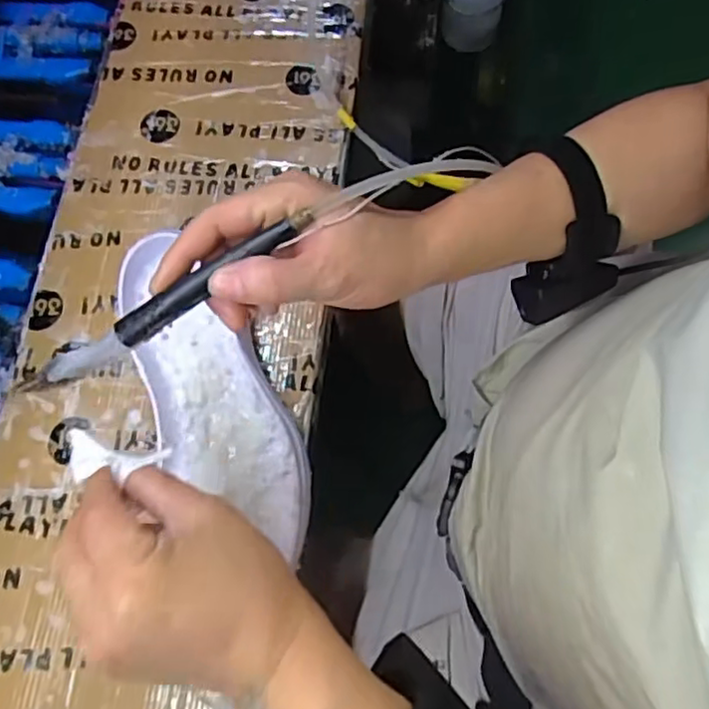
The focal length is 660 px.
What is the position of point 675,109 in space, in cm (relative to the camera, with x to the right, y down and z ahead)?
(20.5, -15.7, 38.8)

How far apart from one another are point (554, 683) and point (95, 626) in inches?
9.80

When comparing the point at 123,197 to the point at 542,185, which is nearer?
the point at 542,185

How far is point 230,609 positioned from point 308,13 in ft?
1.668

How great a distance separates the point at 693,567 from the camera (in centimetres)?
25.5

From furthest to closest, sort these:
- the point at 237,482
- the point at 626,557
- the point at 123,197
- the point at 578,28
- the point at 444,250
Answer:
the point at 578,28, the point at 123,197, the point at 237,482, the point at 444,250, the point at 626,557

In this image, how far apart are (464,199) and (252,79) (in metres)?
0.306

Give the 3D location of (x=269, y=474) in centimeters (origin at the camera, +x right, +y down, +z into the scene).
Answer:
(-5.6, 7.8, 48.0)

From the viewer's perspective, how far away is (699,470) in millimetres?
255

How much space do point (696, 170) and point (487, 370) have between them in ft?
0.788

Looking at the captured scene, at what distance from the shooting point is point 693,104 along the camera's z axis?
38.5cm

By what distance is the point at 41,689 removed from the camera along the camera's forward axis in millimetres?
495

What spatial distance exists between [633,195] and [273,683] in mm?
324

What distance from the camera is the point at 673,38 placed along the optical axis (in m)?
1.467

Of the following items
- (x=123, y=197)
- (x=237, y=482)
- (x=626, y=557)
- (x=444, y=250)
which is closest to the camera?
(x=626, y=557)

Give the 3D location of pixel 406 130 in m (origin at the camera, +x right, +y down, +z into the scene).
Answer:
(0.105, -0.438, 1.218)

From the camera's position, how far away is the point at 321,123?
0.559m

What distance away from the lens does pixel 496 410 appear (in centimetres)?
49.1

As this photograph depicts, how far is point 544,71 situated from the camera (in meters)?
1.321

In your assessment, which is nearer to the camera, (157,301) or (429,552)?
(157,301)

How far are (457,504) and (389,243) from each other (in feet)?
0.763

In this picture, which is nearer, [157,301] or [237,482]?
[157,301]

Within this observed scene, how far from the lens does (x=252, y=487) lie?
481 mm
